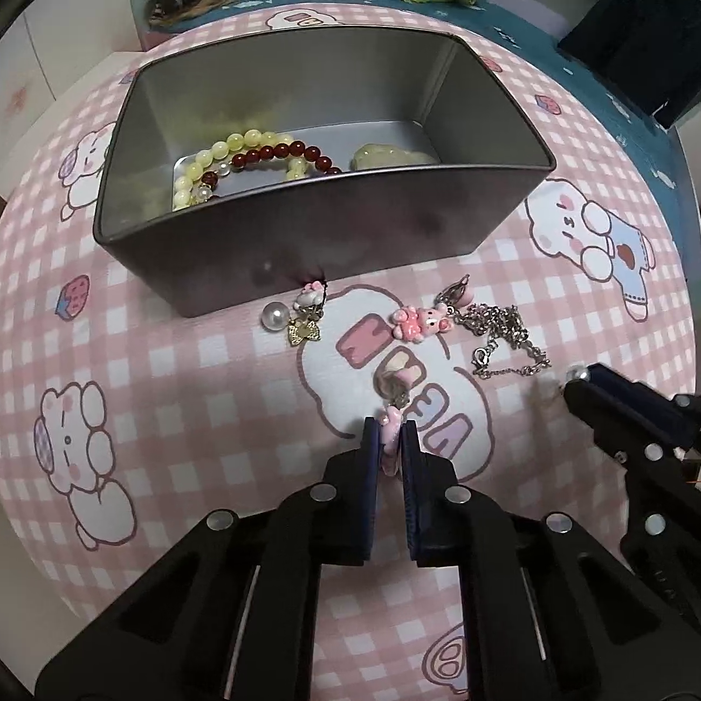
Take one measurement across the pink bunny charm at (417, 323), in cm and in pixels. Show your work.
Real span ≈ 2.4 cm
Edges: (394, 326), (451, 320)
Apparent span = √((451 - 394)² + (326 - 320)²) = 57 px
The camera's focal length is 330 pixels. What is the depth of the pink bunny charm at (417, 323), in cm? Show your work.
Depth = focal length × real span / apparent span = 330 × 2.4 / 57 = 13.9 cm
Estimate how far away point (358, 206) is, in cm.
8.6
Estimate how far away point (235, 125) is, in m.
0.125
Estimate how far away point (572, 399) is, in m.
0.121
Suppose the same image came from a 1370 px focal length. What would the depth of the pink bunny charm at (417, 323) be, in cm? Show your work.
Depth = focal length × real span / apparent span = 1370 × 2.4 / 57 = 57.7 cm
